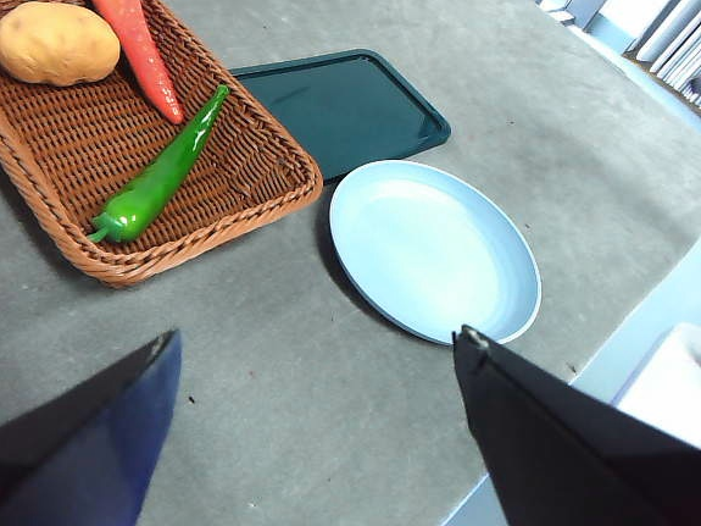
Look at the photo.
[request] Is the green pepper at pixel x=160, y=172 on the gripper's line, within 2 in?
[reply] Nope.
[request] How far must the fingertips go to be at the yellow-orange fruit at pixel x=55, y=44?
[reply] Approx. 15.3 in.
[request] Distance the end effector must still advance to draw even with the green pepper at pixel x=160, y=172?
[reply] Approx. 10.8 in.
[request] what's the side-to-side gap from the fingers to the carrot at pixel x=134, y=25
[reply] Left: 6.1 in.
[request] Looking at this photo, what's the depth of the blue plate at pixel x=433, y=248?
[reply] Approx. 20.0 in.
[request] How far forward, along the gripper's axis, is the carrot at pixel x=134, y=25 from the tips of the jaws?
[reply] Approx. 14.9 in.
[request] Sideways, where's the blue plate at pixel x=433, y=248 compared to the fingertips?
[reply] Right: 4.1 in.
